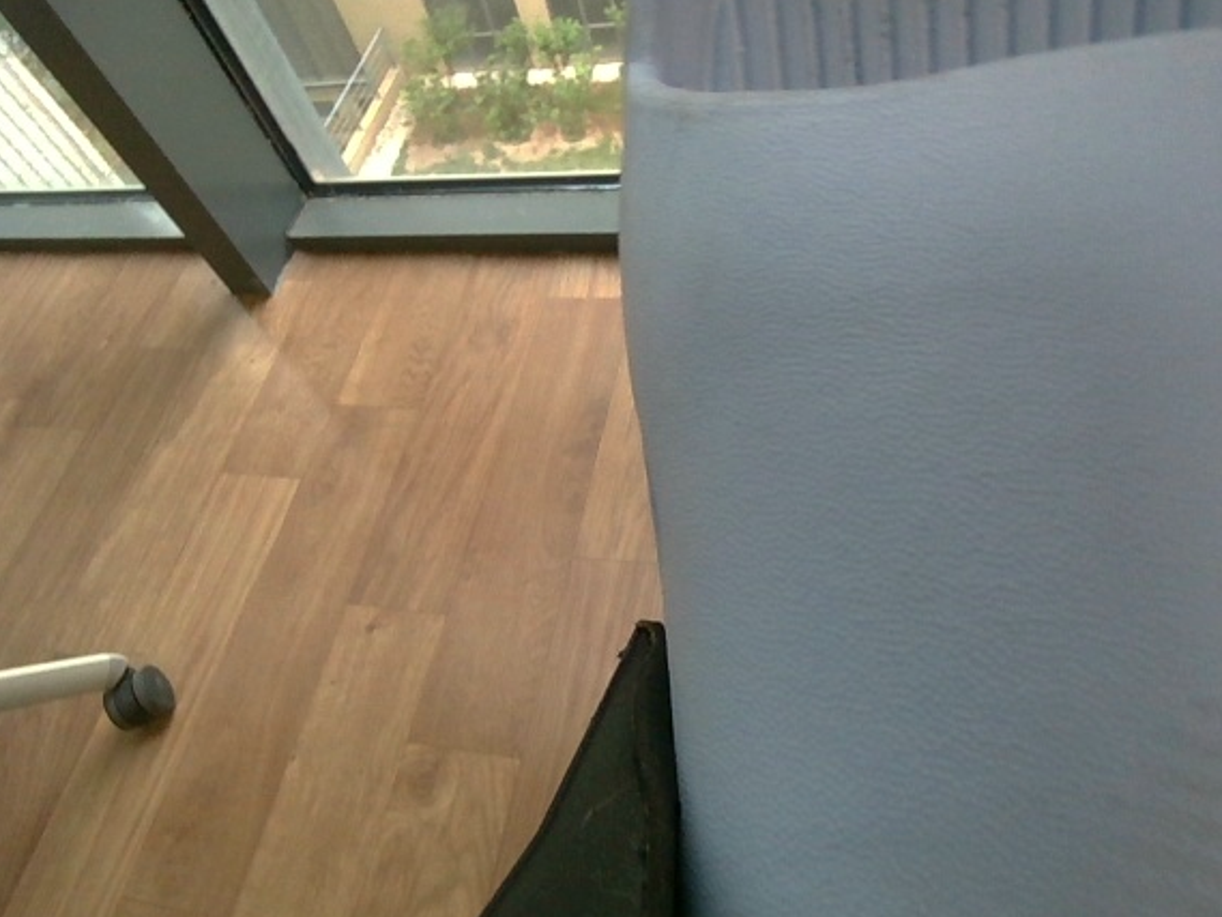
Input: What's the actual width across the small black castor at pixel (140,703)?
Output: 5.9 centimetres
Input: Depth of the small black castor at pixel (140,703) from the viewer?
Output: 75.6 centimetres
